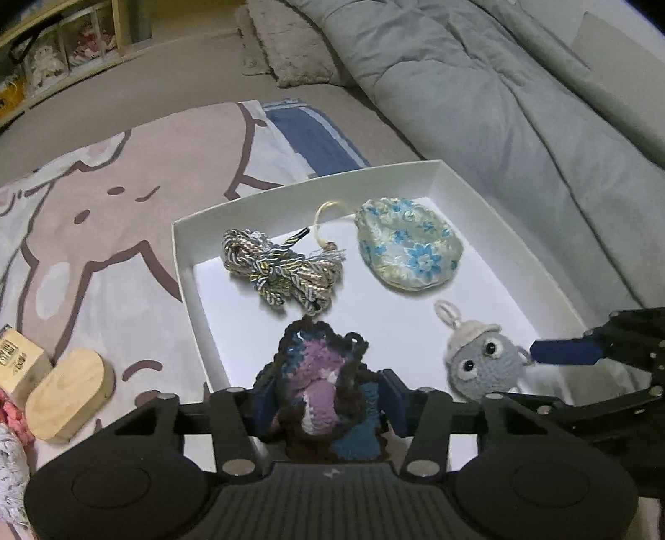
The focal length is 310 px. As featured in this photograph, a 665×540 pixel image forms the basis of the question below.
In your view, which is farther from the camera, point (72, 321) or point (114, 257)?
point (114, 257)

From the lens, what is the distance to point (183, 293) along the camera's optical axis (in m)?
0.175

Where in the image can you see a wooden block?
[66, 402]

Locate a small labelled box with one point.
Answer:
(18, 365)

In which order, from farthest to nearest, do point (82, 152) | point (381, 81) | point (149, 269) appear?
point (381, 81), point (82, 152), point (149, 269)

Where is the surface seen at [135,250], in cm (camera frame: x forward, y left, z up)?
(24.8, 18.1, 2.3)

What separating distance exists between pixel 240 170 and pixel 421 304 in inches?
8.98

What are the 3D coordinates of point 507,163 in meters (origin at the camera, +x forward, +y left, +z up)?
(0.312, -0.204, 0.130)

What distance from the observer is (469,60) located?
39.8cm

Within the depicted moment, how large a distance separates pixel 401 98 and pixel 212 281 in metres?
0.369

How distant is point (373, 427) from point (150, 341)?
180mm

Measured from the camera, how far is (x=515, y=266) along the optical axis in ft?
0.843

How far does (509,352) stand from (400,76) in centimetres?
41.7

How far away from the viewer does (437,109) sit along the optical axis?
14.39 inches

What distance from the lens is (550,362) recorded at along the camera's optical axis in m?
0.162

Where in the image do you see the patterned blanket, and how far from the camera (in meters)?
(101,199), 0.281 meters

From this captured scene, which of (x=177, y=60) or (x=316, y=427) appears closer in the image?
(x=316, y=427)

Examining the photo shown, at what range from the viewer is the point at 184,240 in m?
0.220

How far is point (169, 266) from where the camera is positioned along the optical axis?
0.244m

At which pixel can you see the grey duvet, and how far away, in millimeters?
(520, 103), 325 millimeters

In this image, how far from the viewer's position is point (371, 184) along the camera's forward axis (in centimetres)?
28.8
